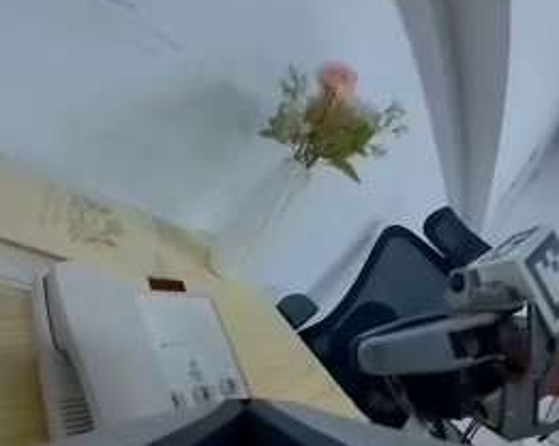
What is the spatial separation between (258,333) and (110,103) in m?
0.366

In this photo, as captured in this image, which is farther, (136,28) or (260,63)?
(260,63)

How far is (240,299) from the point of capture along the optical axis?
0.491 metres

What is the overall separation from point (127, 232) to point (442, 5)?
847 millimetres

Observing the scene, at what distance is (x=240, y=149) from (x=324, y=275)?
72.9 centimetres

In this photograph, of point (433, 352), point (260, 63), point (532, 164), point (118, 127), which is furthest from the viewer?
point (532, 164)

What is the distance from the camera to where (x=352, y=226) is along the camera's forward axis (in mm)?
1070

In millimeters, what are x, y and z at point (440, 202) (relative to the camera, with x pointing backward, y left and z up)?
(-1636, -846, 112)

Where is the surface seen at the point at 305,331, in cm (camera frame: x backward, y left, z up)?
(-111.9, -9.5, -38.5)

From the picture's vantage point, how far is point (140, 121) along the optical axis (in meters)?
0.406

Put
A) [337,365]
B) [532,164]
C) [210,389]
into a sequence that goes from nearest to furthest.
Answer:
[210,389], [337,365], [532,164]

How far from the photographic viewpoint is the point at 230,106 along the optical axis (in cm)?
48.9

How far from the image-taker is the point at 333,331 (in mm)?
1089

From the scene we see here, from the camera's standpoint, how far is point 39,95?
0.301 m

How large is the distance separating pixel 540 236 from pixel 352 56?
508 mm

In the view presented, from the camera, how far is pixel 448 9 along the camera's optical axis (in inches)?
26.90

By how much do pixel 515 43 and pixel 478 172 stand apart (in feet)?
2.993

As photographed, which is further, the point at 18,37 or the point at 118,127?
the point at 118,127

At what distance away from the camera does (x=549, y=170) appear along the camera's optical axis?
2538 millimetres

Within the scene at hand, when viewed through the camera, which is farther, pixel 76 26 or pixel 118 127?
pixel 118 127

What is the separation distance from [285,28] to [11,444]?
0.575 meters

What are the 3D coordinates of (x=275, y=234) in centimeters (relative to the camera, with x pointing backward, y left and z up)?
(-48.4, 0.6, -1.7)

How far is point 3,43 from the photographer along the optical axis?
246 mm
